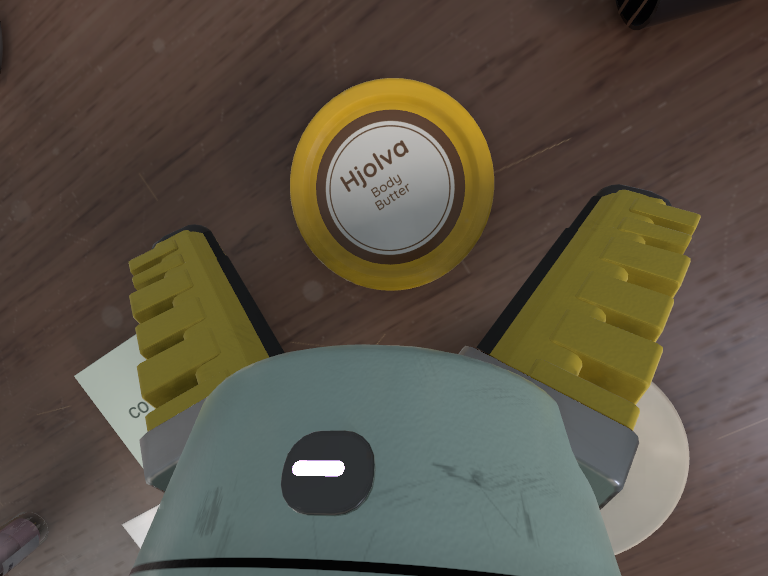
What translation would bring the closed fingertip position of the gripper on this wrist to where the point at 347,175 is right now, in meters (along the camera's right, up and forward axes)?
(-0.016, 0.025, 0.005)

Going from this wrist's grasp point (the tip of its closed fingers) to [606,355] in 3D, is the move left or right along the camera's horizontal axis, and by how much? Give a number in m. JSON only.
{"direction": "right", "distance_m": 0.034}

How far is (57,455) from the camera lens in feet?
0.741

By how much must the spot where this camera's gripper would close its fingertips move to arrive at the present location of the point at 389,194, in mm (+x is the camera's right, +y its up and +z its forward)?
(-1, 18, 5)

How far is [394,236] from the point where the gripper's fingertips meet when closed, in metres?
0.008

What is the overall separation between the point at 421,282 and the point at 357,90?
2.62 inches

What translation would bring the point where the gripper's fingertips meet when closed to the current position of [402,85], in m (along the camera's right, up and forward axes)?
(0.003, 0.051, -0.003)

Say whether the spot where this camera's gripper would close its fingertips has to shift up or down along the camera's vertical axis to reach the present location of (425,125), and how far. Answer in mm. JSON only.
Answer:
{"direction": "up", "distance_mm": 39}

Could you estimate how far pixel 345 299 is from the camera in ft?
0.606

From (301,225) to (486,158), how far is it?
66 millimetres

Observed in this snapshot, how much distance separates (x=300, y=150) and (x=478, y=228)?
0.216ft

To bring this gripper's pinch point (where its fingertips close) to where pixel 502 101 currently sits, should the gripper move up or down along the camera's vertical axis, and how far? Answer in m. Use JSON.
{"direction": "up", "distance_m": 0.069}

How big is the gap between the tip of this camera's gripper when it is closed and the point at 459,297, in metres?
0.072

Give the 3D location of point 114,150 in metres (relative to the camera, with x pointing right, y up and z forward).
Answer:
(-0.139, 0.071, 0.184)

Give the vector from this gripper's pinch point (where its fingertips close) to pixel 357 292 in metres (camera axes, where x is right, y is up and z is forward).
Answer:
(-0.017, -0.016, 0.066)

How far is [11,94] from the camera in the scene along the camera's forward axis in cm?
18.5

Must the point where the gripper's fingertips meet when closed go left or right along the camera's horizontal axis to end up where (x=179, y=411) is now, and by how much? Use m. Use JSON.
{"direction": "left", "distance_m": 0.040}

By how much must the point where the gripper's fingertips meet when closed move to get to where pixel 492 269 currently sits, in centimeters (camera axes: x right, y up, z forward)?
(4.9, -0.5, 5.6)

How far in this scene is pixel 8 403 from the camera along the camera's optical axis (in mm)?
223

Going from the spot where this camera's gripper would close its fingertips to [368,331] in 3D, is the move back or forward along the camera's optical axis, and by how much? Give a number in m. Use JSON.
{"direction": "forward", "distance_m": 0.069}
